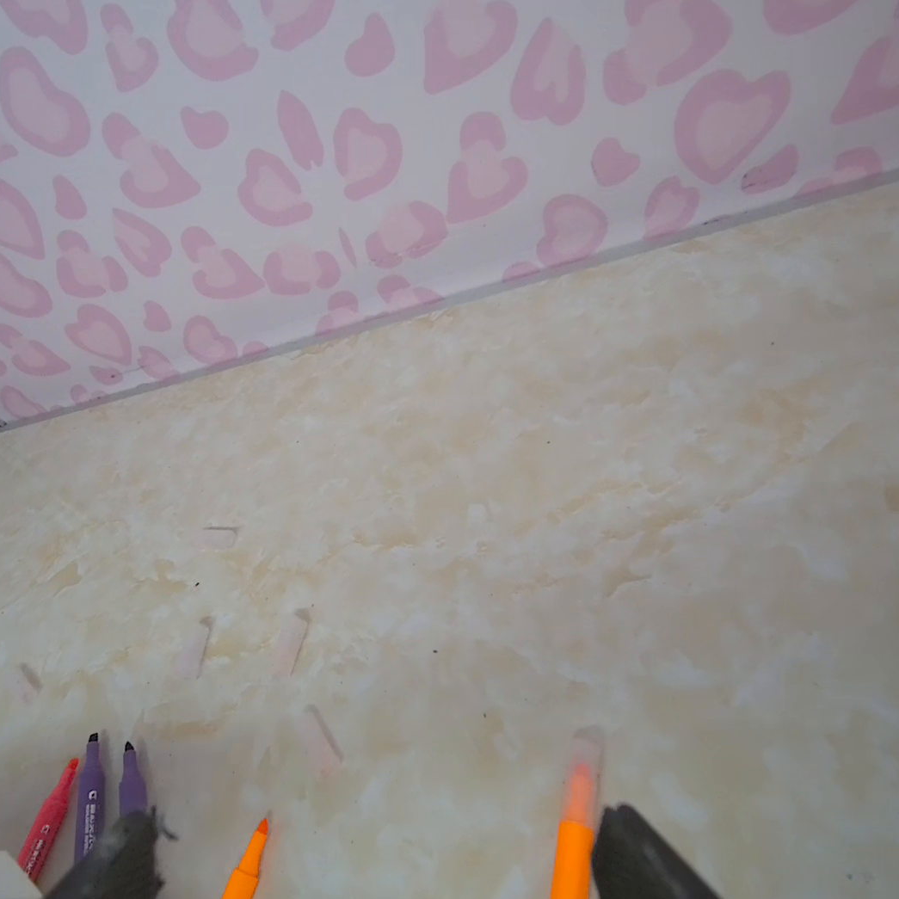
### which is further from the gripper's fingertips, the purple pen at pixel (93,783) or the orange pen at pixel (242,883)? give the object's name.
purple pen

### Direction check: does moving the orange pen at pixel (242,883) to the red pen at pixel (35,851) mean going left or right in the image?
left

